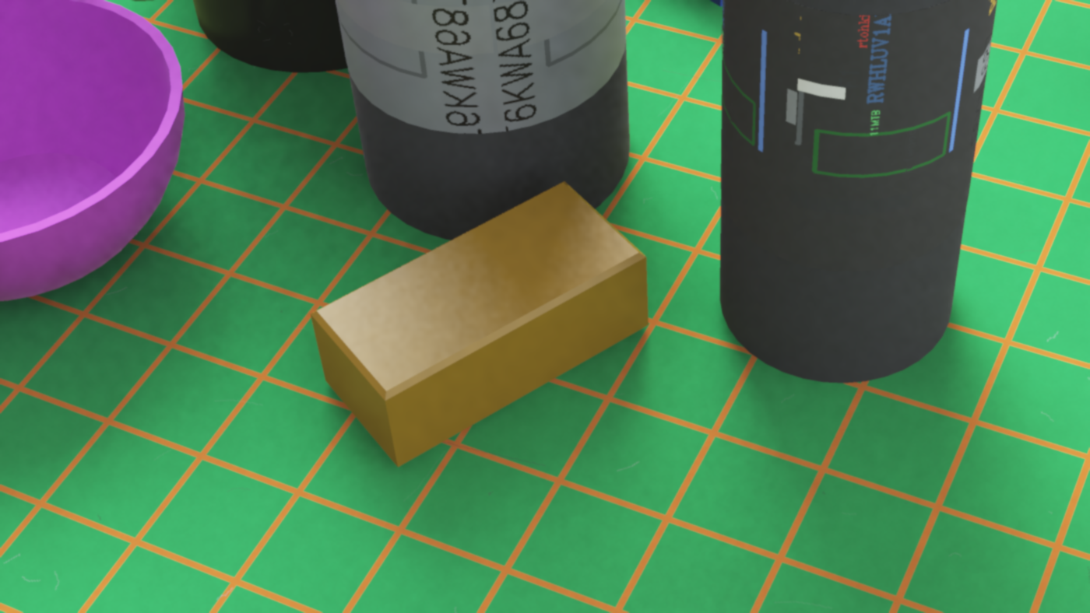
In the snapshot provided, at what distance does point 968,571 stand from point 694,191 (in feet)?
0.463

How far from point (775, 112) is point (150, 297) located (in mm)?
186

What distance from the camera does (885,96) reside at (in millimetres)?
389

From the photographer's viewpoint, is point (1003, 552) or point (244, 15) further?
point (244, 15)

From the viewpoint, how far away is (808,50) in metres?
0.384

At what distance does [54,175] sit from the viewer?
0.523m

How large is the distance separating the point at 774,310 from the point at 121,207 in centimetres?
16.6

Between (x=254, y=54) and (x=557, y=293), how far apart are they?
159mm

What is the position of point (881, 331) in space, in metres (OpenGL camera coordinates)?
(0.082, -0.006, -0.444)

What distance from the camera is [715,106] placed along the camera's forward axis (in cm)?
53.2

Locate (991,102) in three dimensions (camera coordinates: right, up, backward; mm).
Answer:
(128, 59, -525)

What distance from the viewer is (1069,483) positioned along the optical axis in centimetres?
43.1

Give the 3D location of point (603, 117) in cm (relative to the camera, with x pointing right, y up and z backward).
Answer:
(1.5, 5.0, -48.6)

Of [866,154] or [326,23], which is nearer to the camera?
[866,154]

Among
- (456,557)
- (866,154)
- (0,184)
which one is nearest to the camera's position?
(866,154)

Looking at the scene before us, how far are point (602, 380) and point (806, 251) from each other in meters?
0.067

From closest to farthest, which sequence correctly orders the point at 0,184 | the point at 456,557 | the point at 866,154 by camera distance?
the point at 866,154 < the point at 456,557 < the point at 0,184

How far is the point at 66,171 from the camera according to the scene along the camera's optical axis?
52.3 centimetres

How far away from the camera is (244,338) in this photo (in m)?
0.480

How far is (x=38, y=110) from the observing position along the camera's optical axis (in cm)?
52.8

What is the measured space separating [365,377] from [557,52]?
9.6 cm

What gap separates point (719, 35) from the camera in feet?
1.817
